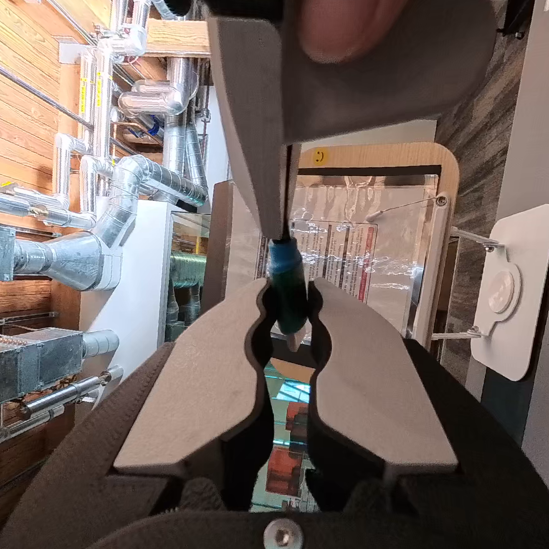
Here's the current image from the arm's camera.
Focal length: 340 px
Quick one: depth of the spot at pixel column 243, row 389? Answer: 0.078 m.
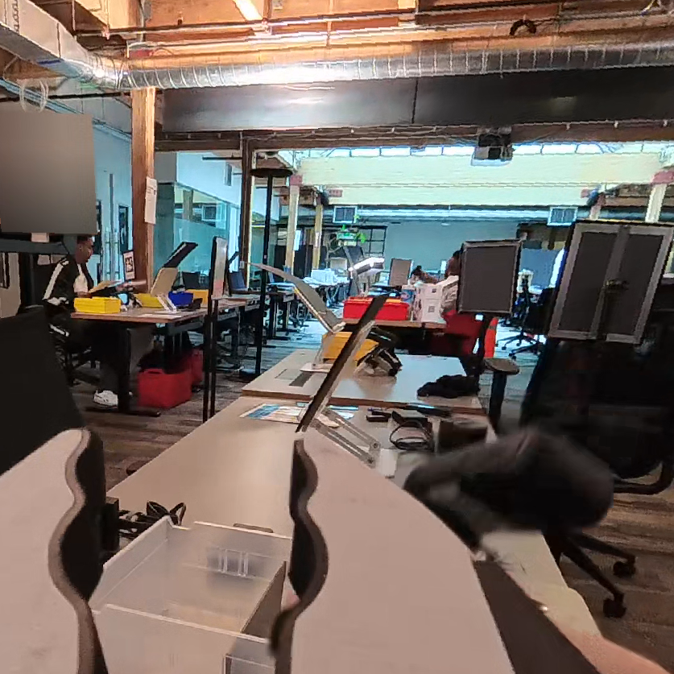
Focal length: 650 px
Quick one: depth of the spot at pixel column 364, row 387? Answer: 2.367 m.
